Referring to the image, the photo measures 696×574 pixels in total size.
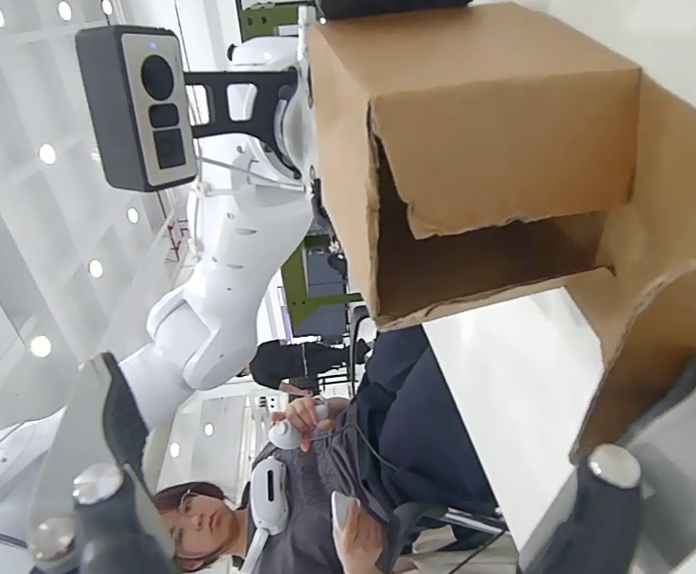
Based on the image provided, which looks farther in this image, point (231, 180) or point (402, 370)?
point (402, 370)

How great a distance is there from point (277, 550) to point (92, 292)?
573.5 centimetres

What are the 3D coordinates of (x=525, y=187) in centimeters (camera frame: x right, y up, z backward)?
(4.5, 2.6, -11.4)

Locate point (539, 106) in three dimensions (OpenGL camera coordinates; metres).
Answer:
(0.046, 0.044, -0.108)

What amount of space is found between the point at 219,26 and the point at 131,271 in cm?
345.1

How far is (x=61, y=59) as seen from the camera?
558.9 centimetres

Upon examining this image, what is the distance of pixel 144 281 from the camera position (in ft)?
21.529

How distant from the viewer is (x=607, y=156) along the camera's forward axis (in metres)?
0.116

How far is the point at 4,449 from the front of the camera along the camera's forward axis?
501 mm

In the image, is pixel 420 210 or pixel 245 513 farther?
pixel 245 513

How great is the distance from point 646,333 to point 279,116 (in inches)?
9.49

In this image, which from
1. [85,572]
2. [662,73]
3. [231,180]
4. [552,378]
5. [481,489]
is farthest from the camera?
[481,489]

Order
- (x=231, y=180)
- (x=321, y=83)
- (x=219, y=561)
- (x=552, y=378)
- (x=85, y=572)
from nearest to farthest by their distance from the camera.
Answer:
1. (x=85, y=572)
2. (x=321, y=83)
3. (x=552, y=378)
4. (x=231, y=180)
5. (x=219, y=561)

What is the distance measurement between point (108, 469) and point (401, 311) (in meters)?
0.080

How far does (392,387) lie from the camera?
32.97 inches

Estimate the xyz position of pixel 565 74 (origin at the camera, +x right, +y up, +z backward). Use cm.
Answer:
(5.2, 5.2, -10.8)

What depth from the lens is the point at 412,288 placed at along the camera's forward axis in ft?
0.446

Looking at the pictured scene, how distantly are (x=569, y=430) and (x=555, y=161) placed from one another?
4.79 inches

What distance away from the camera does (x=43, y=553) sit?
0.239ft

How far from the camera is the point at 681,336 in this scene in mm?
81

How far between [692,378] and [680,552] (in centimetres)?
3.1

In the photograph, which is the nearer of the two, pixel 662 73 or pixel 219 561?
pixel 662 73

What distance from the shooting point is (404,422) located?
0.744 metres
